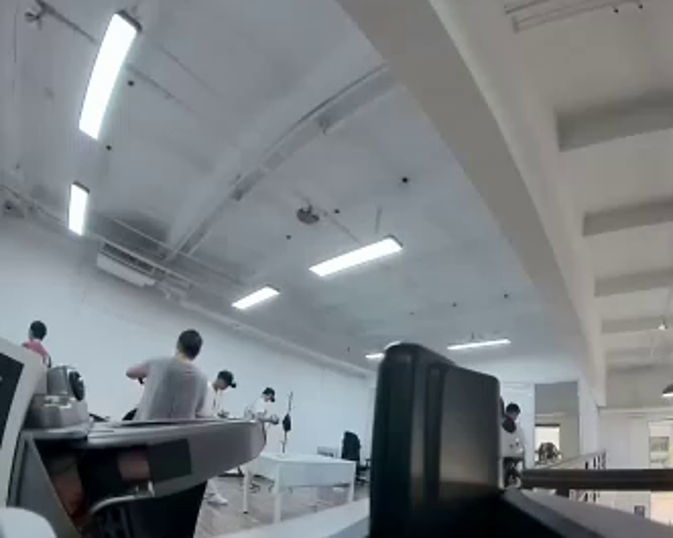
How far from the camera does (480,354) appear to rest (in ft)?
19.810

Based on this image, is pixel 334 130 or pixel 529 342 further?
pixel 529 342

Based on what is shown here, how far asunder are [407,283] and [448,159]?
276.3 cm

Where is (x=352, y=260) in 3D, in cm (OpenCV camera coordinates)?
(17.0, -9.0, 343.9)

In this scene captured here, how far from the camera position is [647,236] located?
9.028 feet

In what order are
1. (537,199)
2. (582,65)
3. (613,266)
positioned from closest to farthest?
(537,199)
(582,65)
(613,266)

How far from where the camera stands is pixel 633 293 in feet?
11.214

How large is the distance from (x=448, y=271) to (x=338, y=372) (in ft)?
12.458

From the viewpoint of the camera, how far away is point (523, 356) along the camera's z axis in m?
5.333

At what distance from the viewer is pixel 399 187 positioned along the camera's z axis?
359.6cm

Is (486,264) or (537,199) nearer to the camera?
(537,199)

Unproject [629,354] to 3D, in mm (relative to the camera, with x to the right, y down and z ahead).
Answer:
(6284, 1629, 4482)

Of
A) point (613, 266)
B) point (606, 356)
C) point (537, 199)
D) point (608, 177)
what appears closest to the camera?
point (537, 199)

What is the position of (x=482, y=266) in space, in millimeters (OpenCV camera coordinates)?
(2219, -101, 4447)

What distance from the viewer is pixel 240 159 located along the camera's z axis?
139.57 inches

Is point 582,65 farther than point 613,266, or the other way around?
point 613,266

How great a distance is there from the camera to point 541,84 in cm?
204.3

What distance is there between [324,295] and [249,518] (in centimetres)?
418.8

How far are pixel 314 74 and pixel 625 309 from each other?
604.0 cm

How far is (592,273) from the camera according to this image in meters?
3.771

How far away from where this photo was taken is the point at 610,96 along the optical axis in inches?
71.05

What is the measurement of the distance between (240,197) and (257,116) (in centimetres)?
117.5

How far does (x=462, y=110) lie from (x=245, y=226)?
429.3cm
